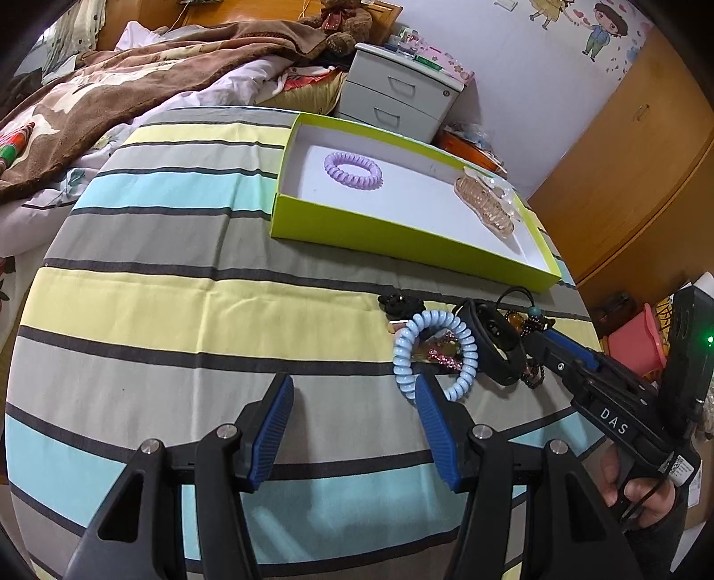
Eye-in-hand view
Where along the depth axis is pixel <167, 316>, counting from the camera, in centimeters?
Around 12 centimeters.
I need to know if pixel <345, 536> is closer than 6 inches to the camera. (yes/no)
Yes.
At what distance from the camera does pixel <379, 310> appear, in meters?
Around 0.17 meters.
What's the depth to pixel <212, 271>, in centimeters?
Around 14 centimeters.
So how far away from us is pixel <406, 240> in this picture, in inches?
Around 7 inches.
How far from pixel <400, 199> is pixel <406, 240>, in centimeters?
Around 8 centimeters.
